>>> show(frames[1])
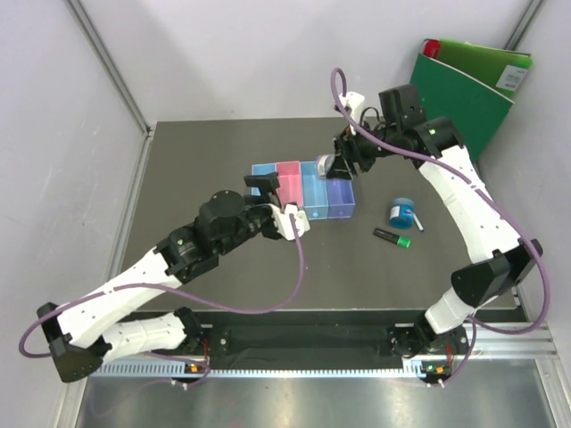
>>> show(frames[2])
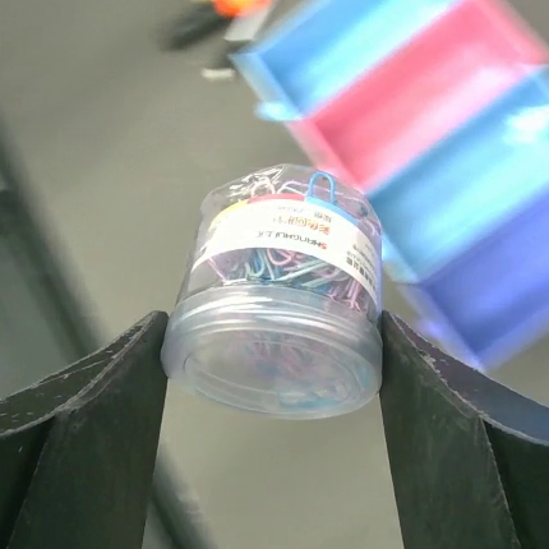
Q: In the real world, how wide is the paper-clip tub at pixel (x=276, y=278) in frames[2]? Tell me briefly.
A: Maybe 5.2 centimeters.
